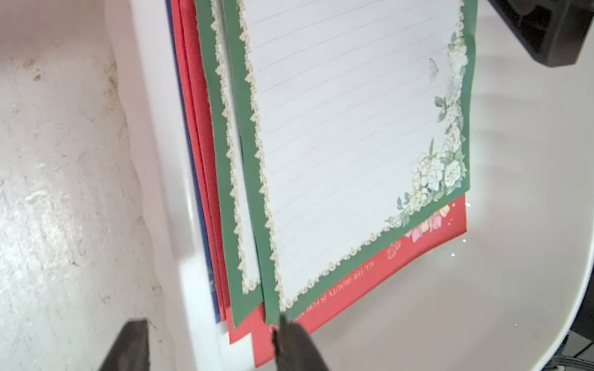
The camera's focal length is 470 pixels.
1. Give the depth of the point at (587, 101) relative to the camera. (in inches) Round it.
It's 11 inches away.
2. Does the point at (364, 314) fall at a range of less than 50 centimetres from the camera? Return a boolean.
true
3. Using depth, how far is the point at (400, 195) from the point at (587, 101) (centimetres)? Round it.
Best guess: 11 centimetres.
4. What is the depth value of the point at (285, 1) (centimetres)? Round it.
The depth is 20 centimetres.
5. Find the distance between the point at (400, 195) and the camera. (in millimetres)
Depth: 292 millimetres.
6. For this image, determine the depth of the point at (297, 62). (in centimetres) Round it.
Around 21 centimetres.
